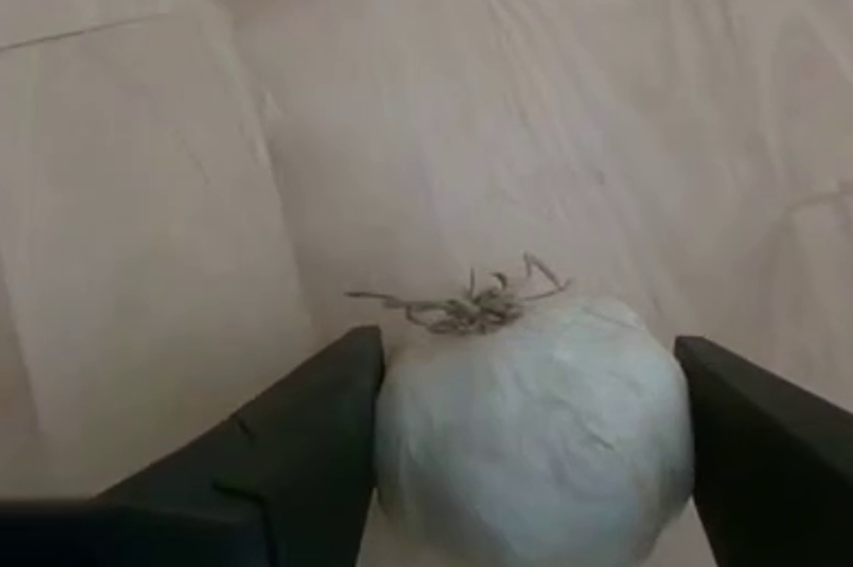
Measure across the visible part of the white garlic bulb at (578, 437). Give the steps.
Physical size ~ 4.1 cm
Edge pixels: (377, 464), (689, 423)
Apparent size = sqrt((689 - 377)**2 + (464 - 423)**2) = 315 px
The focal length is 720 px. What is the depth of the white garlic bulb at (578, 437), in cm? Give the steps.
Distance from the camera = focal length * physical size / apparent size = 720 * 4.1 / 315 = 9.4 cm
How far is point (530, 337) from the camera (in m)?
0.10
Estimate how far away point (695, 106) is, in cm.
14.2
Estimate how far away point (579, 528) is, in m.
0.09
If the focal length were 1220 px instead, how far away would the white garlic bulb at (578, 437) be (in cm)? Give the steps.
Distance from the camera = focal length * physical size / apparent size = 1220 * 4.1 / 315 = 15.9 cm
